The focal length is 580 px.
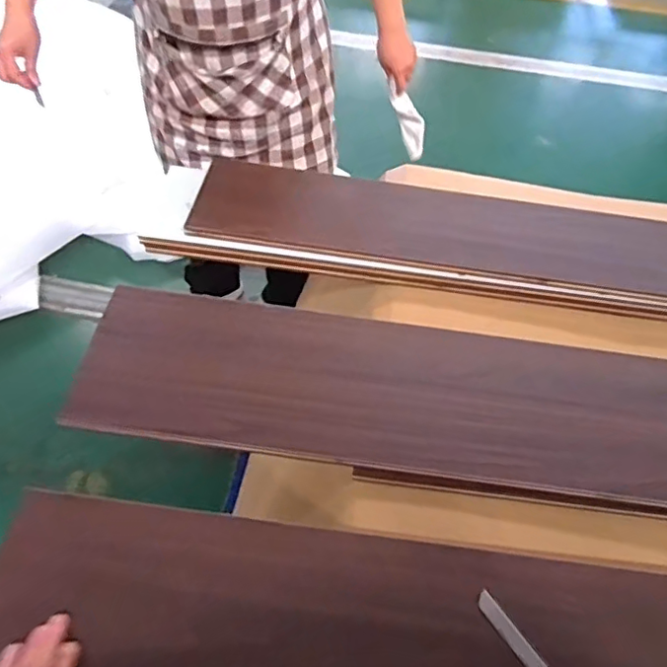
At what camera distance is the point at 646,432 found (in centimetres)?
78.3

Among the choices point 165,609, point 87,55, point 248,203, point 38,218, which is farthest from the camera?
point 87,55

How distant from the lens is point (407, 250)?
3.403 feet

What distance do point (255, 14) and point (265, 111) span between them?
19.4 centimetres

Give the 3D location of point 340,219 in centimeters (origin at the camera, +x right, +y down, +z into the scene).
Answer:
(1.3, -20.2, 102.0)

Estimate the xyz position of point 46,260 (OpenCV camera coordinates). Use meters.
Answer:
(-0.932, -0.237, 1.888)

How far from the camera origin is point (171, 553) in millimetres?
642

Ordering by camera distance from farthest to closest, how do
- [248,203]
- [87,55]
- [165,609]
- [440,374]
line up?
[87,55], [248,203], [440,374], [165,609]

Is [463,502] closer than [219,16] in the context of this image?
Yes

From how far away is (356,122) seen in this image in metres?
2.149

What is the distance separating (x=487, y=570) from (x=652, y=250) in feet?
2.148

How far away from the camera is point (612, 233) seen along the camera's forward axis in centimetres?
99.2

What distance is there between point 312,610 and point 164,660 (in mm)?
158

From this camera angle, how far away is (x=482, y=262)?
3.402 feet

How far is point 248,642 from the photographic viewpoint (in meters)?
0.592

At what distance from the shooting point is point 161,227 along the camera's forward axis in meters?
1.944

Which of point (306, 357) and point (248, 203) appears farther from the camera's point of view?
point (248, 203)

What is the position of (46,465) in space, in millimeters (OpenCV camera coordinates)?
(-747, 343, 1524)

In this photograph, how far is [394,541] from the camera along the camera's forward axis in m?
0.661

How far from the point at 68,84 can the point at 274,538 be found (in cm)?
199.7

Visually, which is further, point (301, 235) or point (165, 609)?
point (301, 235)

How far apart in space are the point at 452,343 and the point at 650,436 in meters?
0.294

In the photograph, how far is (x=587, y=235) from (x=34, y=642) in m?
0.968
